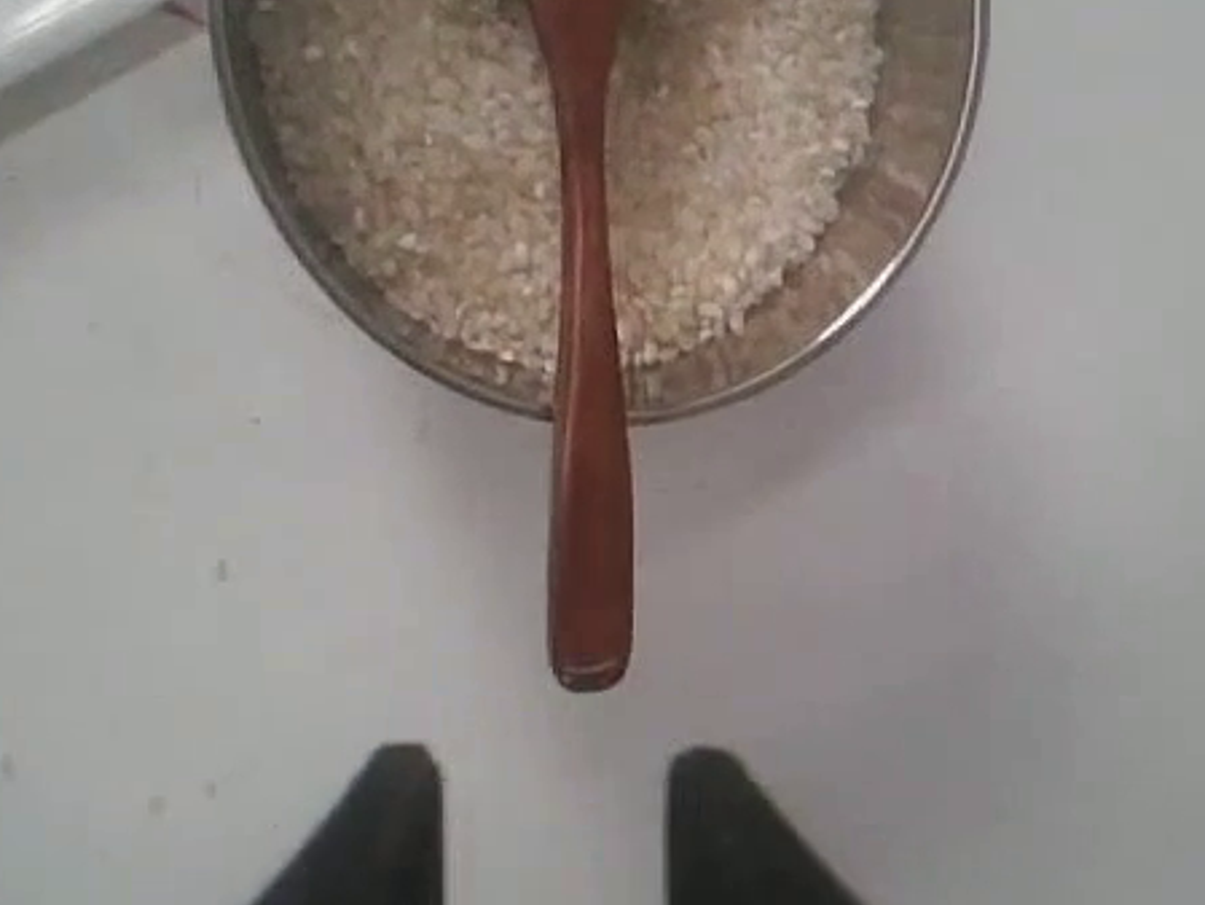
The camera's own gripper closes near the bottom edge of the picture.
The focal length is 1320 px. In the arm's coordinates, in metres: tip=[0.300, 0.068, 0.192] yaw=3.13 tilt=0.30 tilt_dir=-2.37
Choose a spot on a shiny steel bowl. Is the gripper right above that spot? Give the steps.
Shiny steel bowl: pixel (932, 17)
Spot straight below the gripper: (364, 562)
Error right in the image: about 0.104 m
Error up in the image: about 0.114 m
Image right, in the arm's axes = (cos(yaw), sin(yaw)) = (cos(3.13), sin(3.13)) = (-1.000, 0.012)
Image up, in the arm's axes = (-sin(yaw), cos(yaw)) = (-0.012, -1.000)
Move = error right * image right + error up * image up = 0.104 * (-1.000, 0.012) + 0.114 * (-0.012, -1.000) = (-0.105, -0.113) m
New position = tip + move = (0.300, 0.068) + (-0.105, -0.113) = (0.195, -0.045) m
Length of the move = sqrt((-0.105)^2 + (-0.113)^2) = 0.154 m
Lined up (within 0.02 m)? 0.154 >= 0.02, so no
